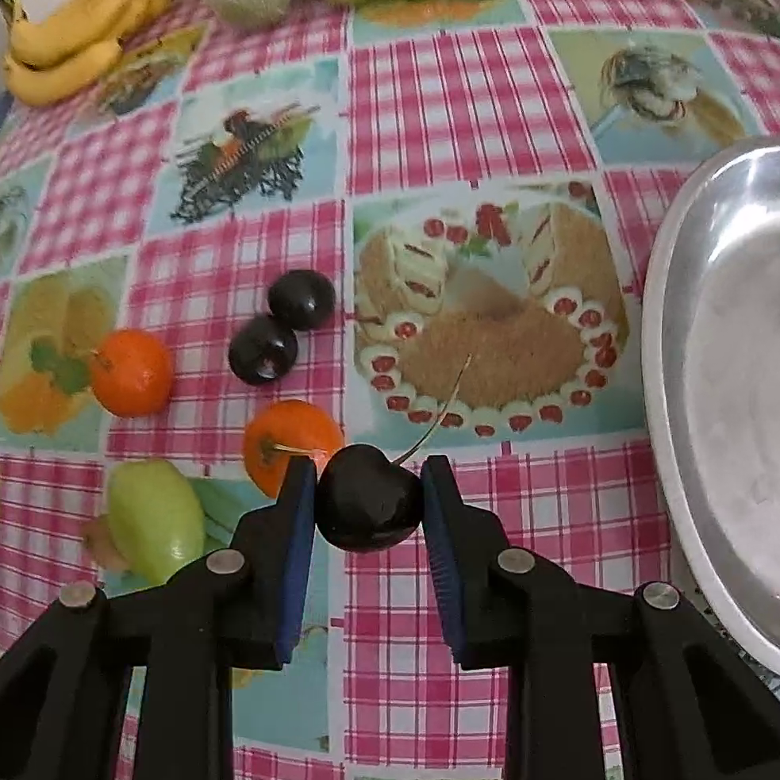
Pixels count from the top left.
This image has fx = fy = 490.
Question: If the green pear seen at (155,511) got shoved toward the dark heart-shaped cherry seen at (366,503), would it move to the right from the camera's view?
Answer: yes

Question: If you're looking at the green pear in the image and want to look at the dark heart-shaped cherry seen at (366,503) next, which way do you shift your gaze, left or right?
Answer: right

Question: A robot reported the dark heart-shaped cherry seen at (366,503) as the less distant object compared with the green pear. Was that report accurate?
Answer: yes

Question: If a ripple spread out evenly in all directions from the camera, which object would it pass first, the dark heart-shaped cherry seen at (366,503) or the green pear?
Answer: the dark heart-shaped cherry

